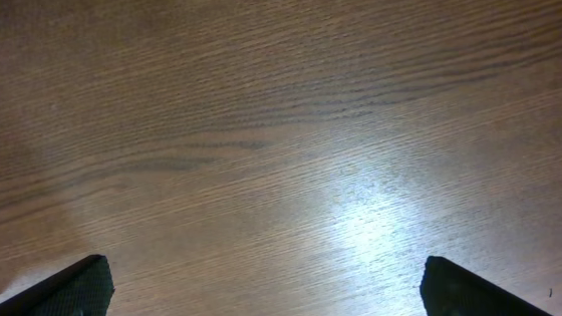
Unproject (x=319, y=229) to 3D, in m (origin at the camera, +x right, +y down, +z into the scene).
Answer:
(0.029, 0.054, 0.252)

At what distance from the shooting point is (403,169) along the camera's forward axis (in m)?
0.246

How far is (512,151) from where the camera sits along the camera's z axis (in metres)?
0.256

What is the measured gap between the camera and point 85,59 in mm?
187

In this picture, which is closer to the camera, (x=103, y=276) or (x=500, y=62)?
(x=103, y=276)

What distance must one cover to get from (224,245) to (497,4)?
248 millimetres

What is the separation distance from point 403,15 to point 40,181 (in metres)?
0.260

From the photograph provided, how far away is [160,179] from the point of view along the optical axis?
219 millimetres

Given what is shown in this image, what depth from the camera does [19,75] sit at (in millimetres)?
184

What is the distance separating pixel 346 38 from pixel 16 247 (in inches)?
10.54

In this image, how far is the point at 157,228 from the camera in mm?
231

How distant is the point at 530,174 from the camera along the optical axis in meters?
0.265

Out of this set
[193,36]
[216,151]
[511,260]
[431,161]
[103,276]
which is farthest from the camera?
[511,260]

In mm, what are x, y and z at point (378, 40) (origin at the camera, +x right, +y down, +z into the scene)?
(63, -76, 211)

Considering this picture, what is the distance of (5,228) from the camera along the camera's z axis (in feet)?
0.699

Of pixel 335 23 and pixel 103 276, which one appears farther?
pixel 335 23

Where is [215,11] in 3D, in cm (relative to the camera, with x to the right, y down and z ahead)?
(-3.9, -8.7, 19.0)

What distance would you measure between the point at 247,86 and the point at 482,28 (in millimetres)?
160

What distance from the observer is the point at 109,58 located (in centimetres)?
18.9

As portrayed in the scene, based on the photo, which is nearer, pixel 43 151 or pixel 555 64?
pixel 43 151

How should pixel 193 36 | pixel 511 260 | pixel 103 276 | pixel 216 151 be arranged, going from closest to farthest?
1. pixel 103 276
2. pixel 193 36
3. pixel 216 151
4. pixel 511 260

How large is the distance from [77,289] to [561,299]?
1.330ft

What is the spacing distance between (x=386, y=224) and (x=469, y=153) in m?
0.081
